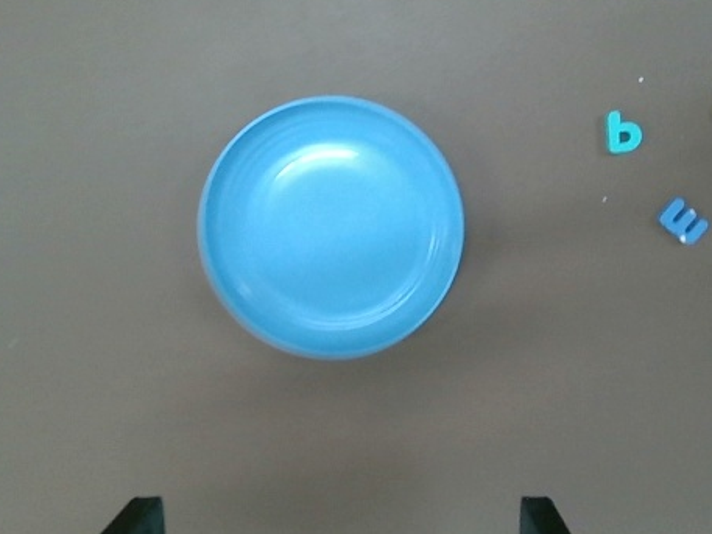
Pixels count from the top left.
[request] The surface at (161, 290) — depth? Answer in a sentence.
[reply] The surface at (161, 290) sits about 49.2 cm away.
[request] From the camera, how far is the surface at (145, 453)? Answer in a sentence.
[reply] It's roughly 52.4 cm from the lens.
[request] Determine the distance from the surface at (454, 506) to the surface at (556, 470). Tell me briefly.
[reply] Just about 9.7 cm.
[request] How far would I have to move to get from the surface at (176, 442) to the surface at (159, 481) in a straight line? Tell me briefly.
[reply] About 4.2 cm.
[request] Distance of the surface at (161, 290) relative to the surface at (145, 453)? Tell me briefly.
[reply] Best guess: 14.8 cm.
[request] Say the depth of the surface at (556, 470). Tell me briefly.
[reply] Looks like 52.3 cm.
